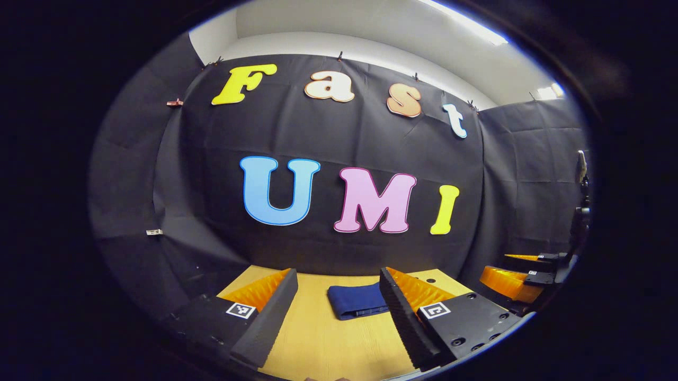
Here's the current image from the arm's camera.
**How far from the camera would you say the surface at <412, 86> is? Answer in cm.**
77.2

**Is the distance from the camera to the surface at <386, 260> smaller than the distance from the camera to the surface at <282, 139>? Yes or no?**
No.

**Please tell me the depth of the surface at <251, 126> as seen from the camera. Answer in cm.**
66.3

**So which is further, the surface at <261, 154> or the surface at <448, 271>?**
surface at <448, 271>

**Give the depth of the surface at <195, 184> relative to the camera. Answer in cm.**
62.7

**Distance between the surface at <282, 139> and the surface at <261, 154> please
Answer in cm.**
11.4

